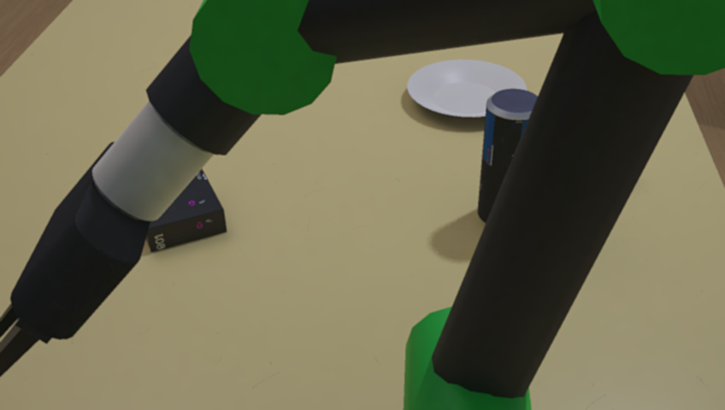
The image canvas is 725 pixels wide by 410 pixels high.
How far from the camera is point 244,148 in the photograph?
96.3cm

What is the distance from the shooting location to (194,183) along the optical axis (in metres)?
0.86

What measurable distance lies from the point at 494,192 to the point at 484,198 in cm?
1.8

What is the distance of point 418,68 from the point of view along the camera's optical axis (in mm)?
1113

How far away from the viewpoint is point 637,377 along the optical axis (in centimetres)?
67.8

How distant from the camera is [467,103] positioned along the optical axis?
1.03m

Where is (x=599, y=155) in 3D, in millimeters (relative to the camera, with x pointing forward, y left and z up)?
(334, -94, 19)

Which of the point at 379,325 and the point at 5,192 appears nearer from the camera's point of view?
the point at 379,325

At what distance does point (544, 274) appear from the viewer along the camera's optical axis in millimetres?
372

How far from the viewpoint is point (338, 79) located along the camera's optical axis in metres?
1.09

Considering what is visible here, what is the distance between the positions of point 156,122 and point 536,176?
0.19m

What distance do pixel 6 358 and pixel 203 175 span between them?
458 mm

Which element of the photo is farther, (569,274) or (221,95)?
(221,95)

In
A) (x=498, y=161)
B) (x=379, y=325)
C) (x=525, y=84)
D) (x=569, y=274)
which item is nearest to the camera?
(x=569, y=274)

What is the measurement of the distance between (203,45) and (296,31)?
45 millimetres

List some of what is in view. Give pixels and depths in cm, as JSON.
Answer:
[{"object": "plate", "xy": [461, 86], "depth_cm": 106.4}]

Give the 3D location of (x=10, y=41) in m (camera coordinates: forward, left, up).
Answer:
(3.342, 1.394, 0.649)

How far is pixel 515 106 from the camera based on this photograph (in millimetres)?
764
